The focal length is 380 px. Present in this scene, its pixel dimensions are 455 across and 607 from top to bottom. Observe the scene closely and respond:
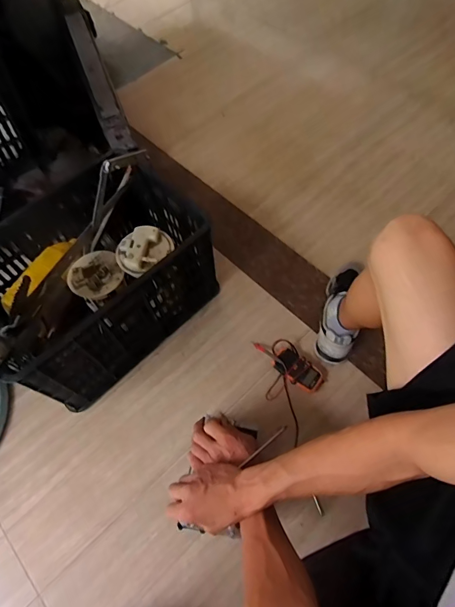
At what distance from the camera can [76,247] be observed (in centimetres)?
79.1

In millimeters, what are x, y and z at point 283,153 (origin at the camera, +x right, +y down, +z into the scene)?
(187, -499, 1253)

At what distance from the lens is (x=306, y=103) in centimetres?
133.1

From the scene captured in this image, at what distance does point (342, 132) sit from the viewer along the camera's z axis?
124.9 centimetres

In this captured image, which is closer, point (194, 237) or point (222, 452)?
point (222, 452)

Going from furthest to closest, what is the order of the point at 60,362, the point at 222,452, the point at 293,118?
the point at 293,118 → the point at 60,362 → the point at 222,452

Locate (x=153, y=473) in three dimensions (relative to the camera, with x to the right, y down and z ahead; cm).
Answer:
(-16.0, 36.7, 81.4)

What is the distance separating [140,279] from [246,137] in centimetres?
77.4

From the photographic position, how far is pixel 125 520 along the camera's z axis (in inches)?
30.43

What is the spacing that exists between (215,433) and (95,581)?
1.356ft

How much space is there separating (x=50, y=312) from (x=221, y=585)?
0.664m

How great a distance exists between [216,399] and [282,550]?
0.444m

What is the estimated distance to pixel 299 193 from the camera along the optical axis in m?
1.169

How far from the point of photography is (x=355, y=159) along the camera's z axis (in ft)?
3.917

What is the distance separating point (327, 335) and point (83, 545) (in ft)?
2.194

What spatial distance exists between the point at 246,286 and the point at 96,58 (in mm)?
946

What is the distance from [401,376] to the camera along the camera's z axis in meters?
0.517

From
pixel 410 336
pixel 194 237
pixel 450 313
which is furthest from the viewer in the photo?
pixel 194 237

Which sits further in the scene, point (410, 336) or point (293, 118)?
point (293, 118)

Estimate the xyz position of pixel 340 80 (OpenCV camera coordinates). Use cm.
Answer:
(40.8, -80.2, 136.2)

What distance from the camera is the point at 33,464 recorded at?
0.837 metres

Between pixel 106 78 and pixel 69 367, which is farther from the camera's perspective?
pixel 106 78

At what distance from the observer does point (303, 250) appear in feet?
3.476
